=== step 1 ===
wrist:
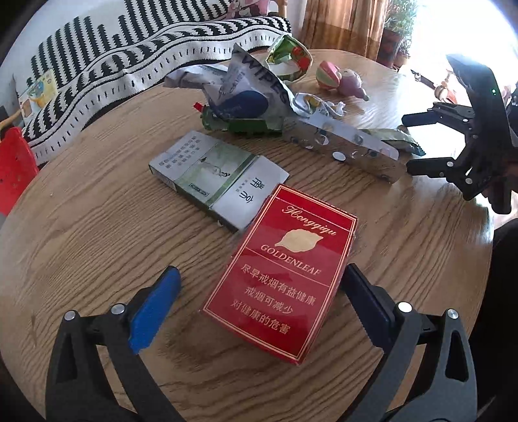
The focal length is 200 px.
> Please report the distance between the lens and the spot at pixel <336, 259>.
0.093 meters
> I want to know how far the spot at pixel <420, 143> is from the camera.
0.190 meters
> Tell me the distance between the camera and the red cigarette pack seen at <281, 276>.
0.090 meters
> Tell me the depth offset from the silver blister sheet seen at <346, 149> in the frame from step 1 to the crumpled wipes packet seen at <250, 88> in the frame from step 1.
-0.026 meters
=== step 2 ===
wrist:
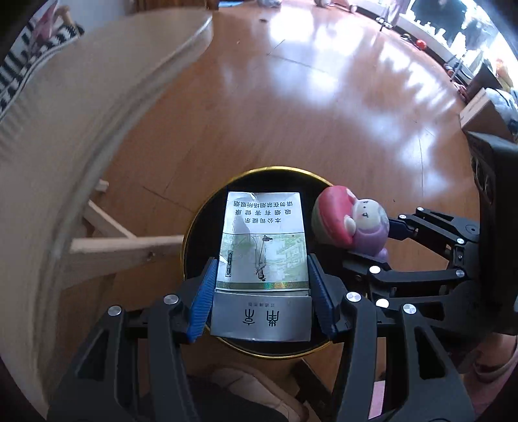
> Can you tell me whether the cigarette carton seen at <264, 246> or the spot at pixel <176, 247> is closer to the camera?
the cigarette carton seen at <264, 246>
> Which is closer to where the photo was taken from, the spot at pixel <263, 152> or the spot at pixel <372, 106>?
the spot at pixel <263, 152>
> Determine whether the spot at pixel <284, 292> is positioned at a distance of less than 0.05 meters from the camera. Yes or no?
no
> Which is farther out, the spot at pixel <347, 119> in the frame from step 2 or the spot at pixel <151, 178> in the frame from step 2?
the spot at pixel <347, 119> in the frame from step 2
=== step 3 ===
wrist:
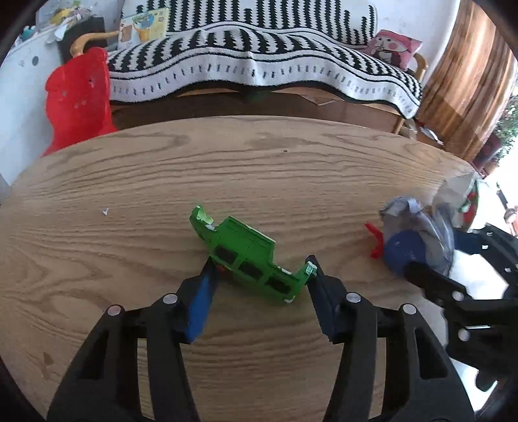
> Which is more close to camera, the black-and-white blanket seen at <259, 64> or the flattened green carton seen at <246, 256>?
the flattened green carton
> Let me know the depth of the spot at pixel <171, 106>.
0.598 meters
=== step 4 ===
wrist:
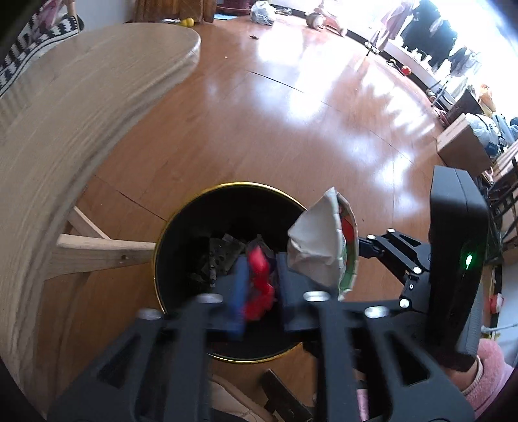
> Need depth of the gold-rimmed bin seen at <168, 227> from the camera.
0.237 meters
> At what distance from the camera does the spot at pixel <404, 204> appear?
0.712 meters
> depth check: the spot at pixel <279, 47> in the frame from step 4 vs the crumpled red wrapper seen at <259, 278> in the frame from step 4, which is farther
the spot at pixel <279, 47> in the frame from step 4
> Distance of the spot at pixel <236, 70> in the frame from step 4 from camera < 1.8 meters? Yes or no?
yes
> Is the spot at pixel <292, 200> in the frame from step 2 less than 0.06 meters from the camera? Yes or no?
no
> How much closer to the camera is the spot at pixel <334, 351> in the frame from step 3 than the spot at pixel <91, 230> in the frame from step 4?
0.112 meters
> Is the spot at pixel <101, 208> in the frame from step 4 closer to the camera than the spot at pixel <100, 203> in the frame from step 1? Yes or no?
no
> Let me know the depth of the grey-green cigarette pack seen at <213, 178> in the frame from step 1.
0.137 meters
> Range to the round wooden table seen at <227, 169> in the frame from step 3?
0.175 meters
